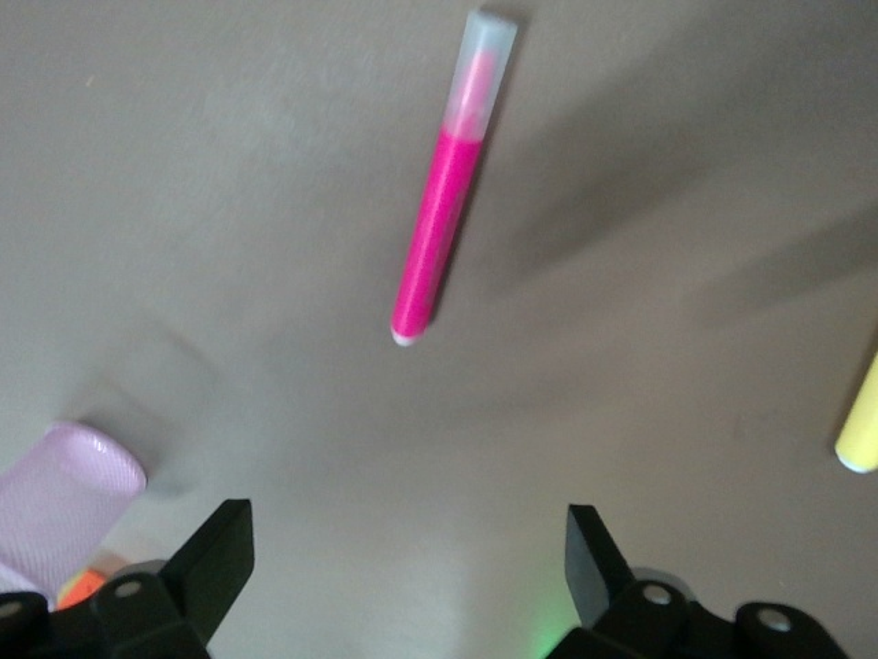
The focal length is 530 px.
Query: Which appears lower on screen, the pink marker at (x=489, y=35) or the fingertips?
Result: The fingertips
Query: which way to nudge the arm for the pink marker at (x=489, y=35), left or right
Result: Right
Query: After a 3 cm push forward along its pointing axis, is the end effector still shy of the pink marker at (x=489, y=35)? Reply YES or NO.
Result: NO
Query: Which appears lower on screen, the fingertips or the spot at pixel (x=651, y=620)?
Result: The spot at pixel (x=651, y=620)
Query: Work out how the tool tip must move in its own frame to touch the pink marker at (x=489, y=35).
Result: 2.5 cm to the right, 15.5 cm up, 1.3 cm forward
